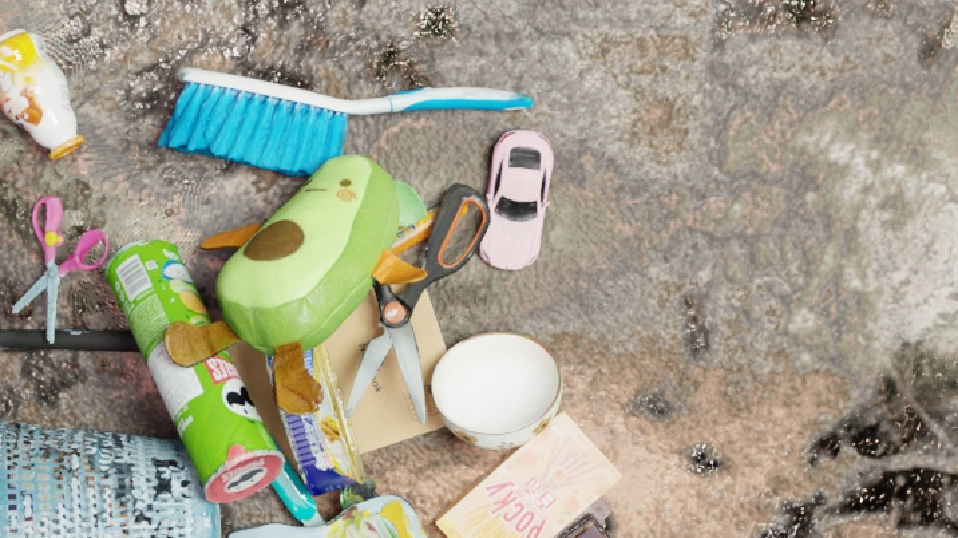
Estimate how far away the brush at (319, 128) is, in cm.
106.9
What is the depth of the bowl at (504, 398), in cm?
108.7
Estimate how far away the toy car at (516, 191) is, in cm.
108.0
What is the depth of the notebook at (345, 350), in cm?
112.7
